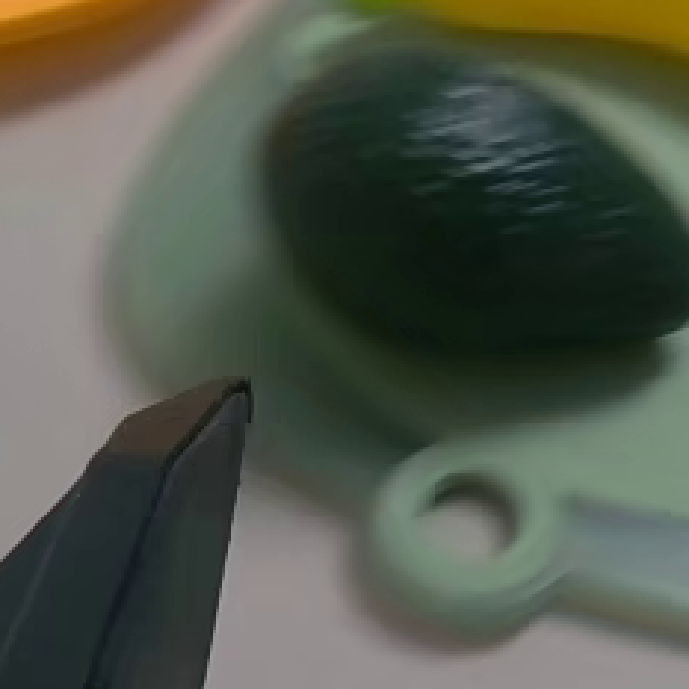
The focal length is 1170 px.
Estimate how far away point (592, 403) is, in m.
0.236
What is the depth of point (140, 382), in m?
0.241
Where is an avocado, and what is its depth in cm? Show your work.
Location: (459, 214)
Endpoints: (285, 104), (654, 339)
Size in the image = √((654 - 285)² + (339 - 104)²) = 437 px
Physical size ≈ 8.2 cm
Distance from the camera = focal length × physical size / size in the image = 1170 × 8.2 / 437 = 22.0 cm
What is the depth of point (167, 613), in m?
0.097
